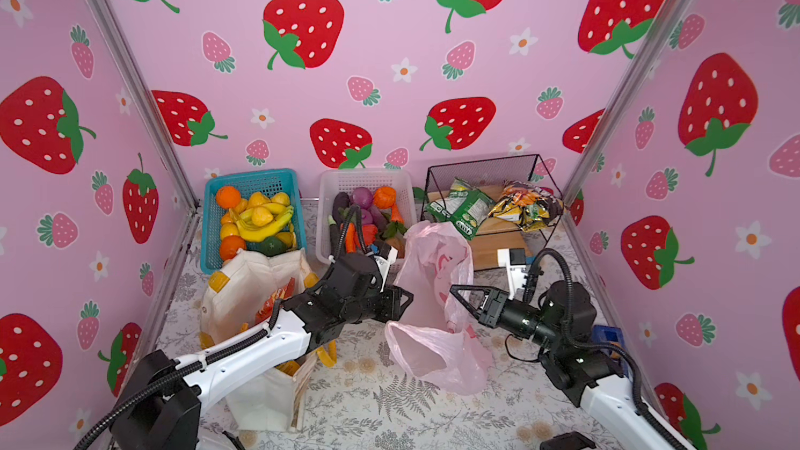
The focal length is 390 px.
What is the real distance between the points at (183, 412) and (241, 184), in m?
0.868
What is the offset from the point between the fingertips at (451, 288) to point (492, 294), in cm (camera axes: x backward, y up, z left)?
5.3, -0.4, -5.8
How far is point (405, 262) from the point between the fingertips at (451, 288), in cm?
10.1
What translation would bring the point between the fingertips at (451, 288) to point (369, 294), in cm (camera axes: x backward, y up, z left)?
3.6, -0.5, 15.7
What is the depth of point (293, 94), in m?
1.010
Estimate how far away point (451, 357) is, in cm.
63.5
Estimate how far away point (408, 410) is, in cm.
84.5
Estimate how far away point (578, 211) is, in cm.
122.9
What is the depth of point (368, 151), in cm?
114.5
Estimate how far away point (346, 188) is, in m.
1.212
